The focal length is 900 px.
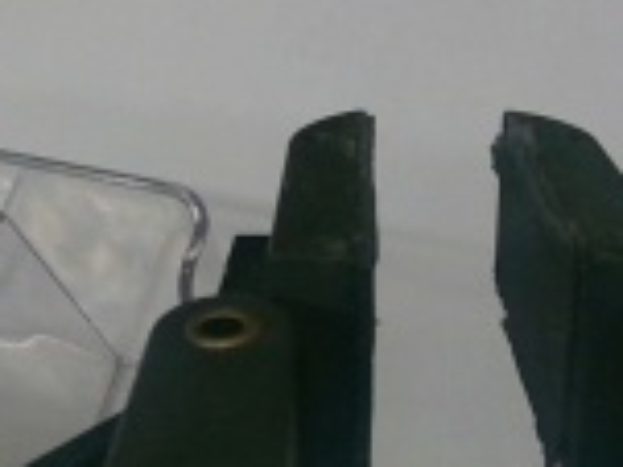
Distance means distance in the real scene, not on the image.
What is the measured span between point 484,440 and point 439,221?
0.059 meters

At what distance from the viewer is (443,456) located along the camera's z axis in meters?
0.216

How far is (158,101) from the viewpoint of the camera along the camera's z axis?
0.883 feet

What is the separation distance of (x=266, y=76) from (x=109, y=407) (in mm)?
105

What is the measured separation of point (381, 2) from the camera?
0.279m

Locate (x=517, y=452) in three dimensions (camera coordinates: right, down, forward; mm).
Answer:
(49, 51, 215)

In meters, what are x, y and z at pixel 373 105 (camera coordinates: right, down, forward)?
(0.018, -0.038, 0.262)

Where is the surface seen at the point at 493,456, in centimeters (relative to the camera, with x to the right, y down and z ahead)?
(4.3, 5.2, 21.5)

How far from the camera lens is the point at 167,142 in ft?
0.861

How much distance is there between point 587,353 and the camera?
73 mm

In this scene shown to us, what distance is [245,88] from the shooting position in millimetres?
269

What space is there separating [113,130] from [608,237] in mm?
212

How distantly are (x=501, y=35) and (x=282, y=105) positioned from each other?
0.232 ft

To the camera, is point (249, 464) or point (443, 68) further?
point (443, 68)

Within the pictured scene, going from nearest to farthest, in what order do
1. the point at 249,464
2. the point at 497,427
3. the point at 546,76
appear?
the point at 249,464, the point at 497,427, the point at 546,76

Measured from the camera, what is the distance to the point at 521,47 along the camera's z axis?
26.6 cm

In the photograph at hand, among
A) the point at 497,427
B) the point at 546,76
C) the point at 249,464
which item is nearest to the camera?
the point at 249,464

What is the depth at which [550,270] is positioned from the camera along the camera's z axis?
0.078 metres

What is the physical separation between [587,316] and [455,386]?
155mm

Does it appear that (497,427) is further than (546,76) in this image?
No

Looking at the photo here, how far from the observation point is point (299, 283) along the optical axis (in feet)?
0.238

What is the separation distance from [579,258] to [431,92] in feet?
0.642
